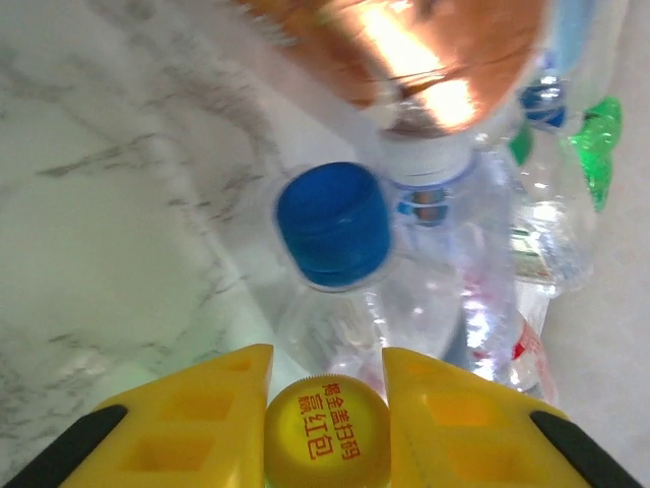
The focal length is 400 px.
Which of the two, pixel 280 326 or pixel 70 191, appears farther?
pixel 280 326

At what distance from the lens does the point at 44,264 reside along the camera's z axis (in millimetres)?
83

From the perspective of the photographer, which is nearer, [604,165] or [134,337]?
[134,337]

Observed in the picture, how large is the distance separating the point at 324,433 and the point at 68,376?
6.2cm

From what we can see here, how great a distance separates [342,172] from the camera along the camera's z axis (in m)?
0.104

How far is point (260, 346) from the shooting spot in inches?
3.50

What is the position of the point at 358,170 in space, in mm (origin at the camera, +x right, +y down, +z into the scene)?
(9, -19, 104)

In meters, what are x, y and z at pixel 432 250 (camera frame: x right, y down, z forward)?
(0.039, 0.003, 0.141)

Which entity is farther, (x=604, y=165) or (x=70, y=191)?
(x=604, y=165)

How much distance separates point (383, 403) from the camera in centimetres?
8.2

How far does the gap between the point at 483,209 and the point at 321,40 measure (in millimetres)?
88

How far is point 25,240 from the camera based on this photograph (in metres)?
0.080

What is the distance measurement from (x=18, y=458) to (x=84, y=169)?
0.065m

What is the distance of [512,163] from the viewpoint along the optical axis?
0.596 feet

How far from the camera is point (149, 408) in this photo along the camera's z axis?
0.066m

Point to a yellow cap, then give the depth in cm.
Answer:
(327, 432), 7.7 cm

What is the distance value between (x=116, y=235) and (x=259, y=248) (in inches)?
1.79

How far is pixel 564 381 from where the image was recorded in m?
0.641
